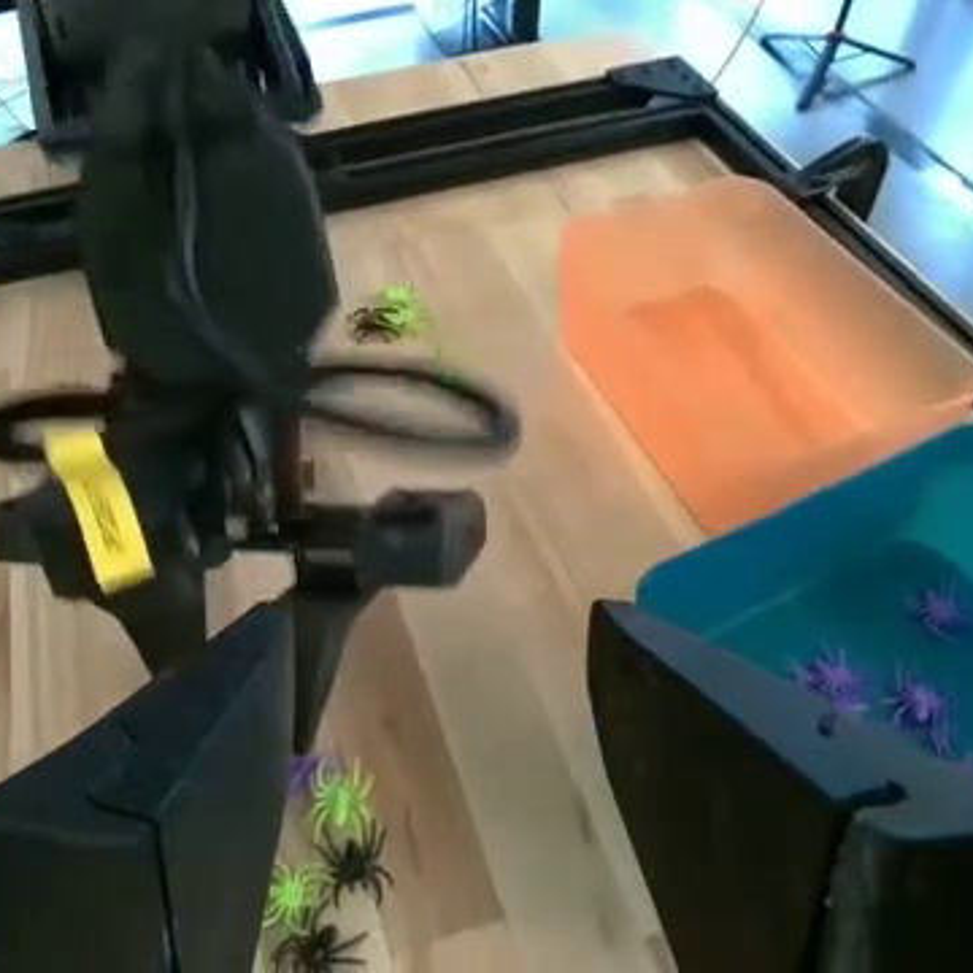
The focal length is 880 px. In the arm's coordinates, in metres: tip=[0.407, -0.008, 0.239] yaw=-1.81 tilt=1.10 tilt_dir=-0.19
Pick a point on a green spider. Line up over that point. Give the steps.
Green spider: at (295, 882)
Spot straight below the gripper: below the image
Error right in the image ≈ -0.059 m
Error up in the image ≈ 0.049 m
Image right, in the arm's axes = (cos(yaw), sin(yaw)) = (cos(-1.81), sin(-1.81)) = (-0.237, -0.972)
Image up, in the arm's axes = (-sin(yaw), cos(yaw)) = (0.972, -0.237)
Move = error right · image right + error up · image up = -0.059 · (-0.237, -0.972) + 0.049 · (0.972, -0.237) = (0.062, 0.046) m
Target = tip + move = (0.407, -0.008) + (0.062, 0.046) = (0.469, 0.038) m
Distance to move = √(0.062² + 0.046²) = 0.077 m
Lined up to begin with (within 0.02 m)? 0.077 ≥ 0.02, so no
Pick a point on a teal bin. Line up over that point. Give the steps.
Teal bin: at (952, 590)
Spot straight below the gripper: below the image
Error right in the image ≈ 0.224 m
Error up in the image ≈ 0.164 m
Image right, in the arm's axes = (cos(yaw), sin(yaw)) = (cos(-1.81), sin(-1.81)) = (-0.237, -0.972)
Image up, in the arm's axes = (-sin(yaw), cos(yaw)) = (0.972, -0.237)
Move = error right · image right + error up · image up = 0.224 · (-0.237, -0.972) + 0.164 · (0.972, -0.237) = (0.106, -0.257) m
Target = tip + move = (0.407, -0.008) + (0.106, -0.257) = (0.513, -0.265) m
Distance to move = √(0.106² + (-0.257)²) = 0.278 m
Lined up to begin with (within 0.02 m)? 0.278 ≥ 0.02, so no
